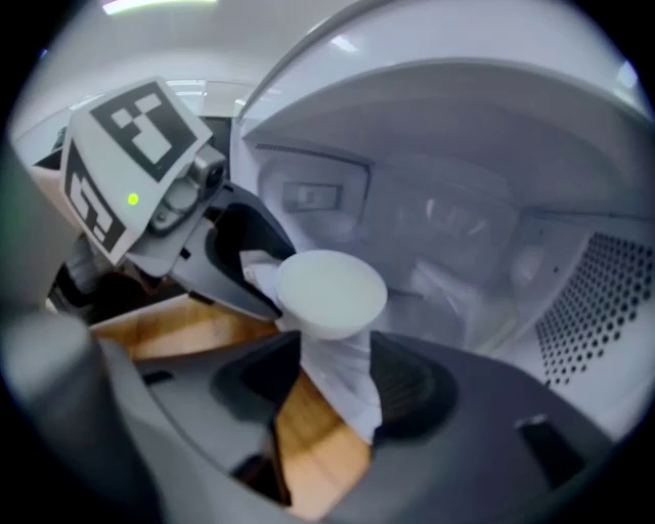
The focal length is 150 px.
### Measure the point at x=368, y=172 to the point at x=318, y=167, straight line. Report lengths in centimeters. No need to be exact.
Just about 12 cm.

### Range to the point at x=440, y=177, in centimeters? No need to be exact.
Roughly 21 cm from the viewpoint.

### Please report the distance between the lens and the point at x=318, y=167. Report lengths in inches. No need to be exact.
The depth is 9 in.

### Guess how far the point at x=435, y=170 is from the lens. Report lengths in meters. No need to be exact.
About 0.20 m.

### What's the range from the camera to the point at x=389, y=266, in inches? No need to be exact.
11 in from the camera.

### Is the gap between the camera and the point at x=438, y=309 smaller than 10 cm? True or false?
False

